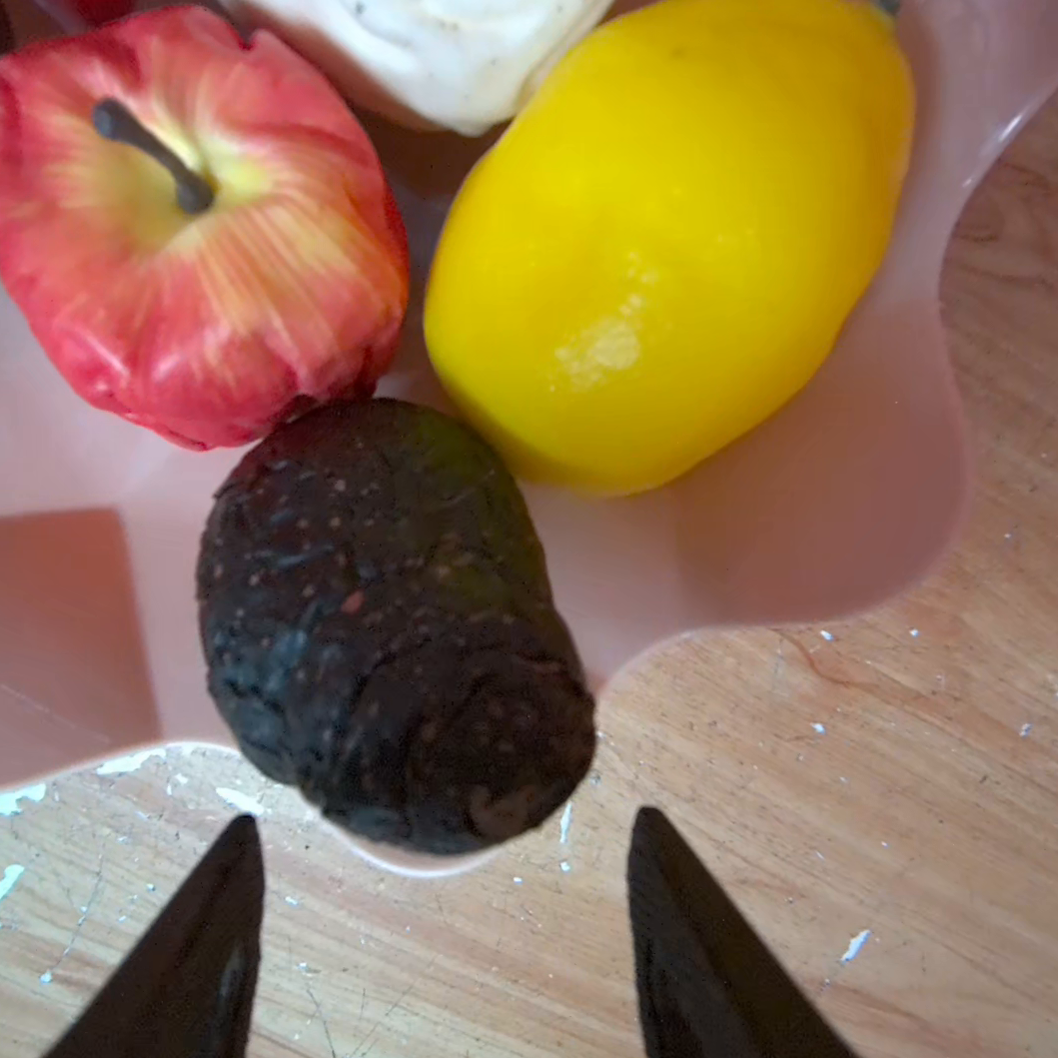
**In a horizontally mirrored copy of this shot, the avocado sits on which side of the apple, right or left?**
left

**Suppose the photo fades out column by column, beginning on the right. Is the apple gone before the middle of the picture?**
no

